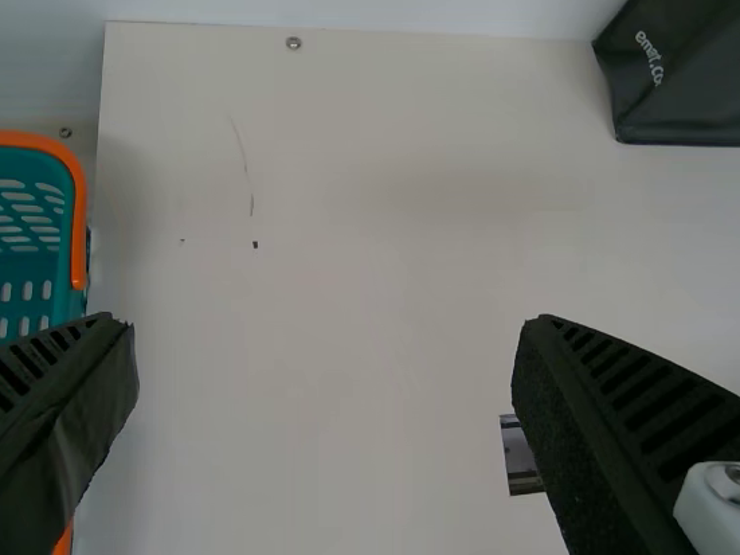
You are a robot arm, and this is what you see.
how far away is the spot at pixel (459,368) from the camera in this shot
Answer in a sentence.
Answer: Relative to the camera, the spot at pixel (459,368) sits at a depth of 42.6 centimeters.
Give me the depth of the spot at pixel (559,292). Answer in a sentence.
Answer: The spot at pixel (559,292) sits 46.4 centimeters from the camera.
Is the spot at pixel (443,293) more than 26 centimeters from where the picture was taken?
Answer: yep
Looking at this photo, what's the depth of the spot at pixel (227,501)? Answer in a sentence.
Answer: The camera is separated from the spot at pixel (227,501) by 36.6 centimeters.
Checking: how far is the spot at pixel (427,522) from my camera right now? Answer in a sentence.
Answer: The range from the camera to the spot at pixel (427,522) is 38.5 centimeters.
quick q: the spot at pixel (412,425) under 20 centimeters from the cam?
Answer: nope
